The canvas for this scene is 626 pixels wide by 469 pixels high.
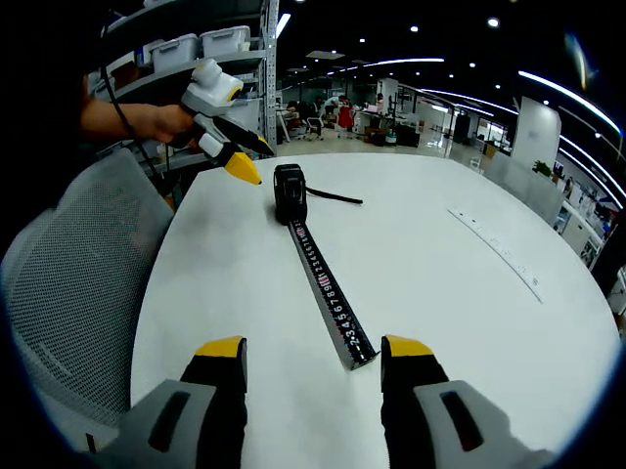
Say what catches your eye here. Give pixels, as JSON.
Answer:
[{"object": "grey mesh chair", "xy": [79, 275]}]

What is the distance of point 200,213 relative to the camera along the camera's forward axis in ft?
1.21

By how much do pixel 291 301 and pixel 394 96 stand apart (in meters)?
6.29

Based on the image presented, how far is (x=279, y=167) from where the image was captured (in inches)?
12.72

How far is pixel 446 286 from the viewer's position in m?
0.24

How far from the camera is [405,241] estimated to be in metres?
0.31

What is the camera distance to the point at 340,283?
0.24m

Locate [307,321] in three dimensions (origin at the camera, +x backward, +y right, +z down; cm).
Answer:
(-20.2, -0.9, 8.2)

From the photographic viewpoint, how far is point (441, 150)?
4068 mm

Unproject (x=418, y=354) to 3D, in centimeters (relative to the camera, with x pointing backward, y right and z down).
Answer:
(-7.9, 4.8, 5.3)

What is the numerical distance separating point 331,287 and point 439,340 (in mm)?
139

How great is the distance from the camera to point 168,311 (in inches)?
7.58

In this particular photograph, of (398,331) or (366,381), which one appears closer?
(366,381)

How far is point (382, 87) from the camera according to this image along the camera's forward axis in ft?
14.22

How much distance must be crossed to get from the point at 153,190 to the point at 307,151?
3.40 meters

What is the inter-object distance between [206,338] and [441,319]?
0.26 m

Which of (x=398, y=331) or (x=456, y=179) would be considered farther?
(x=456, y=179)

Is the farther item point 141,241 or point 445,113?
point 445,113
